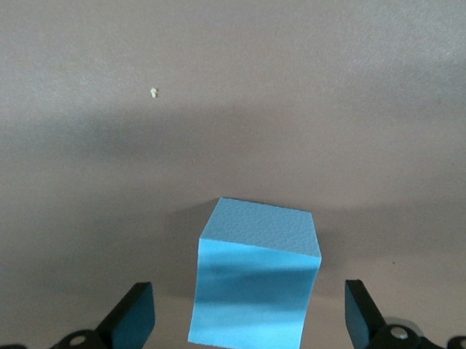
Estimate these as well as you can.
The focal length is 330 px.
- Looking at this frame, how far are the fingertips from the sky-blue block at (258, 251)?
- 2.5 cm.
